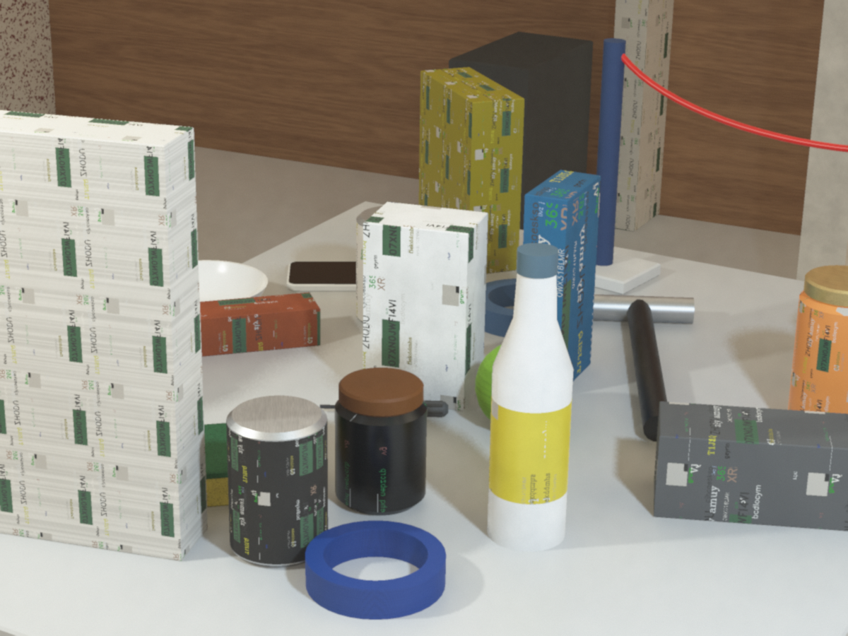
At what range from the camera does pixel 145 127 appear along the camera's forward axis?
119.0 cm

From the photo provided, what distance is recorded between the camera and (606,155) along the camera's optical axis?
180.0 cm

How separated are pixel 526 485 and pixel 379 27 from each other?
3.574 m

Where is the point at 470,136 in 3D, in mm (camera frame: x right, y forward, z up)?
(50, 1797, 192)

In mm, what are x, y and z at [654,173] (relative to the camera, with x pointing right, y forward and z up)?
(602, 4446, 378)

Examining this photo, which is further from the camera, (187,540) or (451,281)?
(451,281)

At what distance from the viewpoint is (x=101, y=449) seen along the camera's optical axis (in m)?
1.247

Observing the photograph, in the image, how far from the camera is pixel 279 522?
1238mm

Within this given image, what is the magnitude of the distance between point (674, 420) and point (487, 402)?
0.184 meters

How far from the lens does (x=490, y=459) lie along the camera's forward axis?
50.53 inches

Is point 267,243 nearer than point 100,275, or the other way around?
point 100,275

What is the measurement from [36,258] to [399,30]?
3569 millimetres

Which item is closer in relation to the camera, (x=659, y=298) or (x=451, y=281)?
(x=451, y=281)

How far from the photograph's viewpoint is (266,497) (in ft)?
4.040

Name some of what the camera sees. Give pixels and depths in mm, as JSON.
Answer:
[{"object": "jar", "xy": [380, 441], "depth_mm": 1305}]

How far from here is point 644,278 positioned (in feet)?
6.016

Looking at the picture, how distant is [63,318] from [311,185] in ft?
11.641

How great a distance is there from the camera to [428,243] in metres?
1.473
